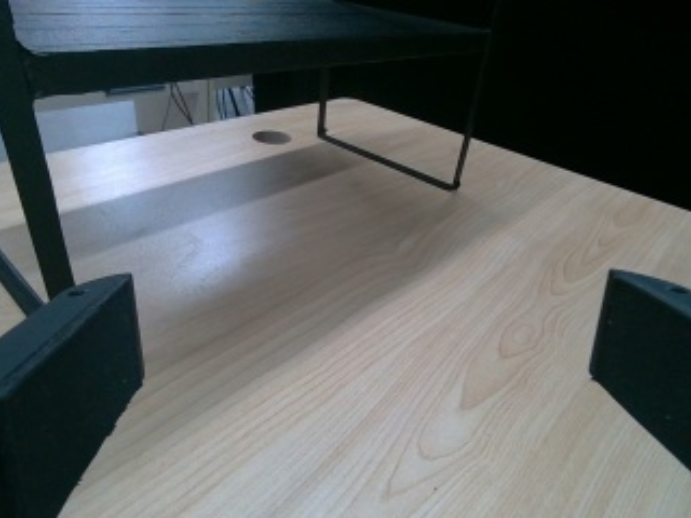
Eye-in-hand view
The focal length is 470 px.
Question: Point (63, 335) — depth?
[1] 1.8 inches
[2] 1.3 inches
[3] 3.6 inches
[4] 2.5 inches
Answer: 4

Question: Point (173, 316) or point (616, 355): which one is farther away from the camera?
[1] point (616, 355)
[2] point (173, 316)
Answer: 2

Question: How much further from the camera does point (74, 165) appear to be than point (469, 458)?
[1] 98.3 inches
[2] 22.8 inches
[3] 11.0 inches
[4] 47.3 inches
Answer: 3

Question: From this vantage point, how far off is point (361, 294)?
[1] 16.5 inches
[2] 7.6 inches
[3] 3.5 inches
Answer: 1

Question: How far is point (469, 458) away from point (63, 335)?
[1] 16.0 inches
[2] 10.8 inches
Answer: 2

